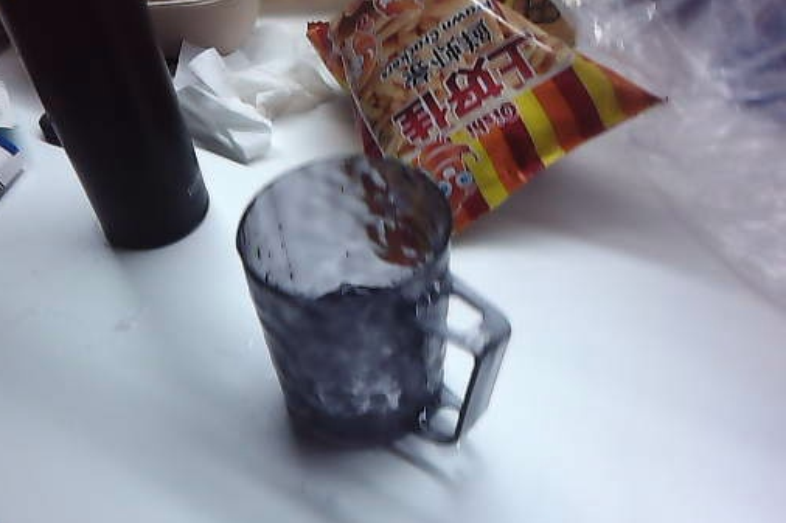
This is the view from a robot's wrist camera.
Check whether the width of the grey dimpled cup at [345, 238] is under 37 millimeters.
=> no
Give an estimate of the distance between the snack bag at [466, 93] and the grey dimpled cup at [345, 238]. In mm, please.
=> approx. 118 millimeters
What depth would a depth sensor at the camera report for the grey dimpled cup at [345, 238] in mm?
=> approx. 304 millimeters
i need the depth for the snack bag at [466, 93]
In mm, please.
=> approx. 362 millimeters
